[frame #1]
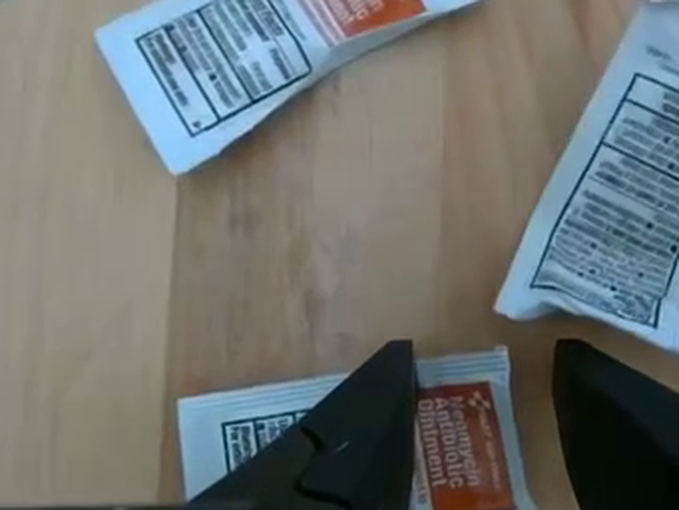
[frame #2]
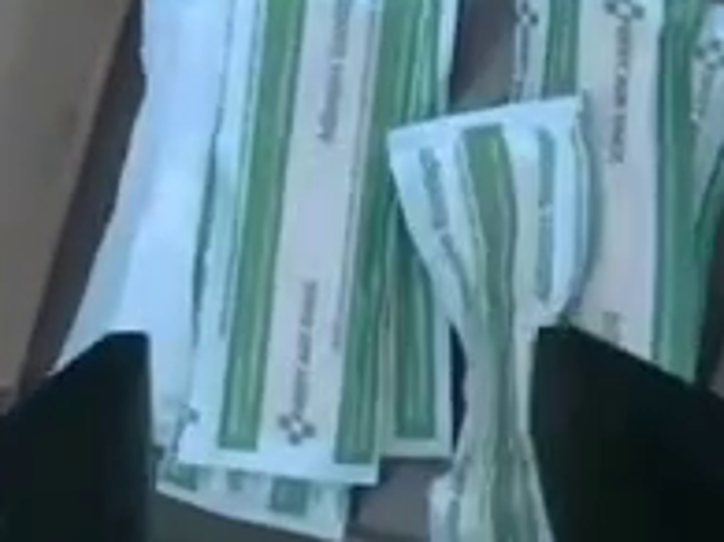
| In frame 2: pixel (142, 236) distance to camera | 21.4 centimetres |
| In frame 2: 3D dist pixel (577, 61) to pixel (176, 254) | 7.5 centimetres |
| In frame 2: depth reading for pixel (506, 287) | 19.6 centimetres |
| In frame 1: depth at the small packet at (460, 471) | 10.6 centimetres |
